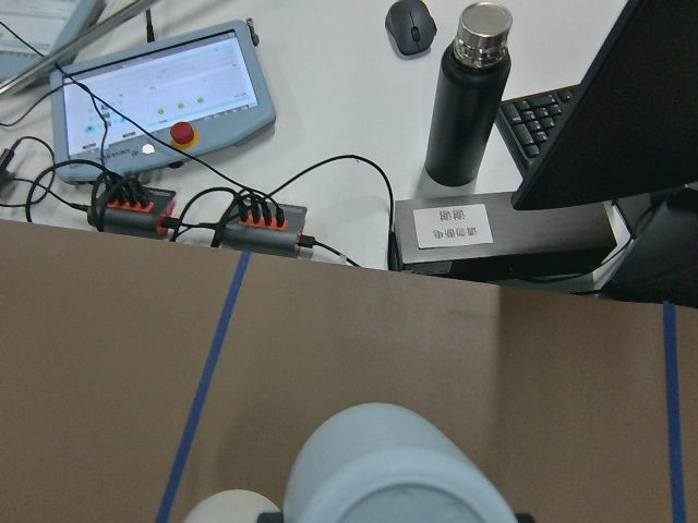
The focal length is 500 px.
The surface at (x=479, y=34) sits 46 centimetres from the camera.
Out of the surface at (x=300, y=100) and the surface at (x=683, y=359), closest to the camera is the surface at (x=683, y=359).
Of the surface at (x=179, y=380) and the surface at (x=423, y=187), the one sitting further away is the surface at (x=423, y=187).
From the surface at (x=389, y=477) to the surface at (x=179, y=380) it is 35 centimetres.
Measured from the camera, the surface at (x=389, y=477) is 15 centimetres away.
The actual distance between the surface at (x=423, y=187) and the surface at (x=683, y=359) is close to 34 centimetres.
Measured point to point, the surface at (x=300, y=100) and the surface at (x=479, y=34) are 33 centimetres apart.
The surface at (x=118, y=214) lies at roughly 62 centimetres from the camera.
